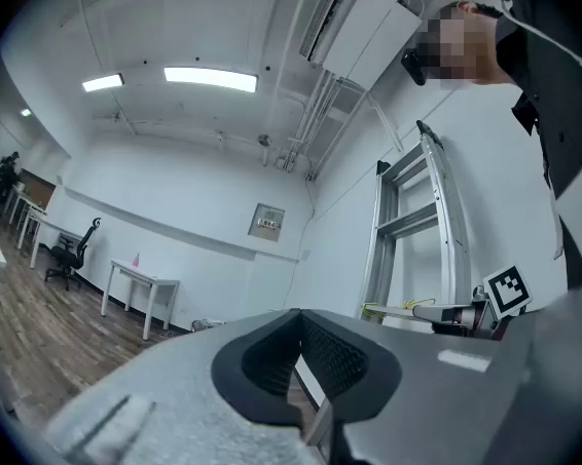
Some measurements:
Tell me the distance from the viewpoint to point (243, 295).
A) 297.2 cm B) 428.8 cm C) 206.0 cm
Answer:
C
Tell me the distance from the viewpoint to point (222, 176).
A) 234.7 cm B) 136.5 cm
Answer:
A
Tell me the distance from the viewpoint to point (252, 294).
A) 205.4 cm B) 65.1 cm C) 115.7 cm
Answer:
A
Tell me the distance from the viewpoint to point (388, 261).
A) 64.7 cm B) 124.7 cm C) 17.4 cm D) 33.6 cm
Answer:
A
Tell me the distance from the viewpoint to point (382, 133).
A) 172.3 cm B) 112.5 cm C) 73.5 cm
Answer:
B
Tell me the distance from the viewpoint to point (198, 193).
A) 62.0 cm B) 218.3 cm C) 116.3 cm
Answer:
B
